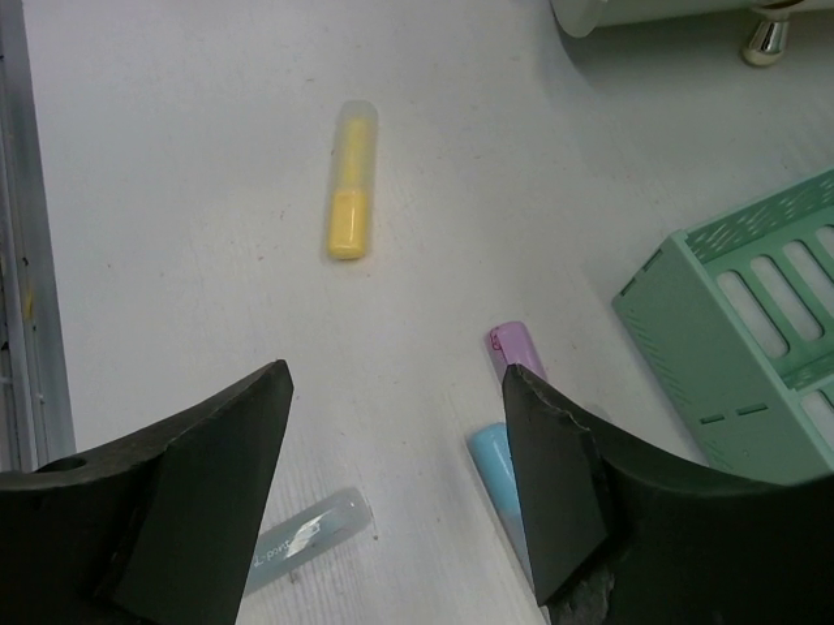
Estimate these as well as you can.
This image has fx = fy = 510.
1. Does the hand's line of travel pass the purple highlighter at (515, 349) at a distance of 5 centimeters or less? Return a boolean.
False
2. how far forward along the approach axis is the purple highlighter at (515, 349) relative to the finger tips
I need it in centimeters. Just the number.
8.8
